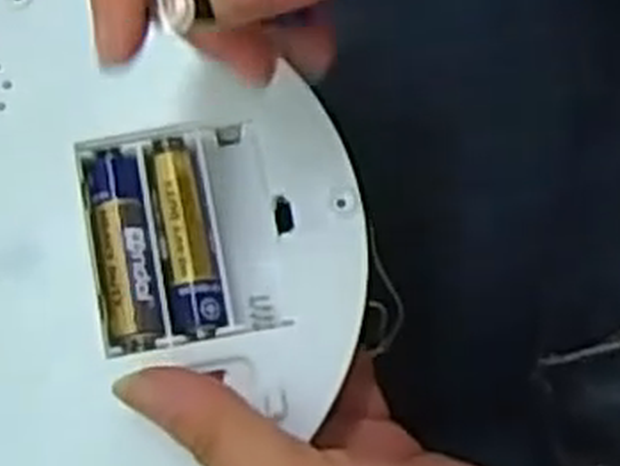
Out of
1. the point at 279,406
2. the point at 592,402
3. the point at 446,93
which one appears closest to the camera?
the point at 279,406

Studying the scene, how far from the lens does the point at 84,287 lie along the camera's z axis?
0.279 meters

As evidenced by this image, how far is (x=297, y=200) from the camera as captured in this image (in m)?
0.289

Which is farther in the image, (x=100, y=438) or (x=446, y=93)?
(x=446, y=93)

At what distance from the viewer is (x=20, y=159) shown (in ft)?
0.938

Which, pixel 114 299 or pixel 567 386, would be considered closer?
pixel 114 299

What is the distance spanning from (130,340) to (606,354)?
126mm

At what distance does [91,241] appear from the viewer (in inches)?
11.16

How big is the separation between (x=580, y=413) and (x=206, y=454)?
0.114 metres

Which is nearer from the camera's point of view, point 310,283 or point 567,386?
point 310,283

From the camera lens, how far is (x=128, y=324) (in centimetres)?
27.8

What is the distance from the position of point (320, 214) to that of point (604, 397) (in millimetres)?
92

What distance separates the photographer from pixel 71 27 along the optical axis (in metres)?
0.295

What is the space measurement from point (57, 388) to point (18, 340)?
0.016m

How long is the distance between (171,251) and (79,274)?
2.4cm

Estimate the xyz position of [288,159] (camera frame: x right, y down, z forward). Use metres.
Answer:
(-0.006, -0.019, 0.292)

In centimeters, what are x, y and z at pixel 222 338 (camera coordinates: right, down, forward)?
(-2.2, 2.6, 27.7)

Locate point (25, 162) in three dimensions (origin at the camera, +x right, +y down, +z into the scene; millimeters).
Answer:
(-73, -18, 286)

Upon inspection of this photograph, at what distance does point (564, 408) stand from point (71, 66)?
6.54 inches

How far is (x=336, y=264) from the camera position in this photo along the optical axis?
28.3 centimetres

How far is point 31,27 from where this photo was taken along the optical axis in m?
0.294

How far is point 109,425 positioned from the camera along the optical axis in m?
0.269

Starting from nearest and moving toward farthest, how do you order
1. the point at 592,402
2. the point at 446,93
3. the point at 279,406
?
the point at 279,406
the point at 592,402
the point at 446,93
